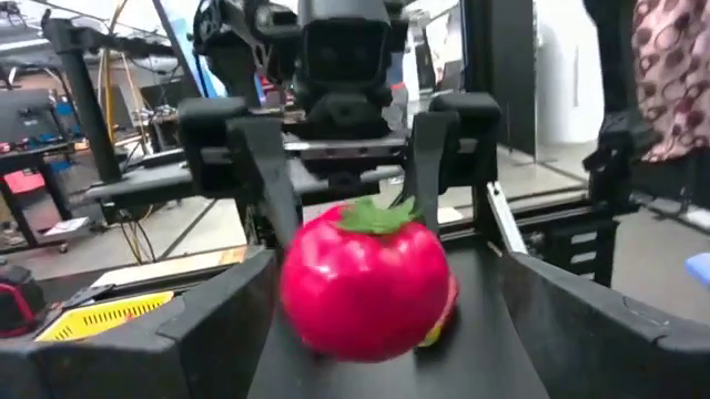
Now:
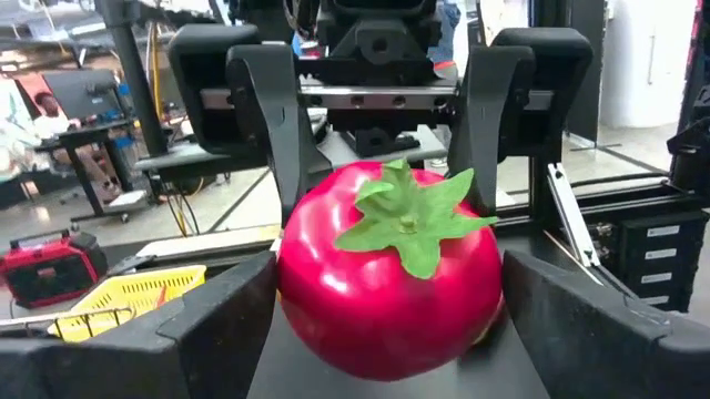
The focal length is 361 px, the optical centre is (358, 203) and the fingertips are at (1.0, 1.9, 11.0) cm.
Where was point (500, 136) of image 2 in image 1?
[440, 175]
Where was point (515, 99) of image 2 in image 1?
[449, 148]
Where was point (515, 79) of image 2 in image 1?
[448, 135]
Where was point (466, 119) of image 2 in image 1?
[413, 165]
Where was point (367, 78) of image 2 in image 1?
[335, 132]
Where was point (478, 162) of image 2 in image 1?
[422, 197]
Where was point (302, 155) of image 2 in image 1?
[292, 199]
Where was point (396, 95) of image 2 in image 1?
[360, 148]
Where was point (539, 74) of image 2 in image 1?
[466, 127]
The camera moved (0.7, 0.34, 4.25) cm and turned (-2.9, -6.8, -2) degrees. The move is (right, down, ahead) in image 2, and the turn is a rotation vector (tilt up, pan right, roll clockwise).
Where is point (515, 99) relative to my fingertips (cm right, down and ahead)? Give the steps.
In image 1: (449, 148)
Lens distortion: small, but the shift is too small to rely on once the turn is undone
Estimated depth ≈ 15.4 cm
Right of the camera = (x - centre x) × depth / focal length = (515 - 358) × 15.4 / 361 = 6.7 cm
Down from the camera = (y - centre y) × depth / focal length = (99 - 203) × 15.4 / 361 = -4.4 cm
Offset = (right, down, depth) - fingertips = (6.7, -4.4, 15.4) - (1.0, 1.9, 11.0) = (5.7, -6.3, 4.4) cm
Between the fingers? no
